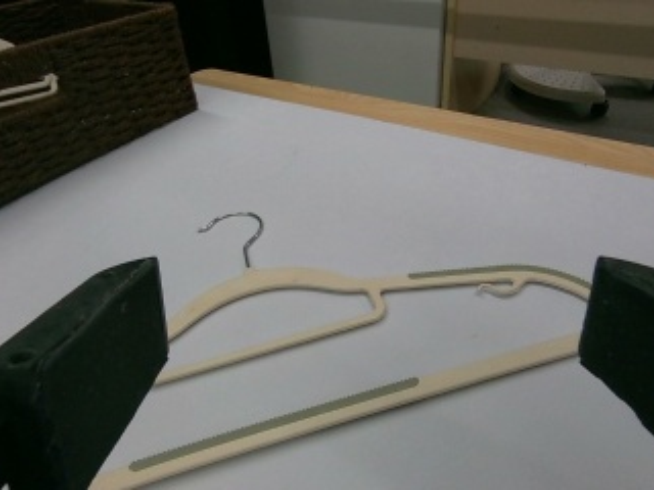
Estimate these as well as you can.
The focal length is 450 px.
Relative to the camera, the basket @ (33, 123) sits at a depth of 40.9 cm.
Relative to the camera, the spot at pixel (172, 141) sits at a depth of 49.0 cm.
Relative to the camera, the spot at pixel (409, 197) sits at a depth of 36.5 cm.
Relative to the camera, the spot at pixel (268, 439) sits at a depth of 21.7 cm.
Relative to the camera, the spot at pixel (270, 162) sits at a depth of 43.2 cm.
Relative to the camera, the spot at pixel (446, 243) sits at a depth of 31.6 cm.
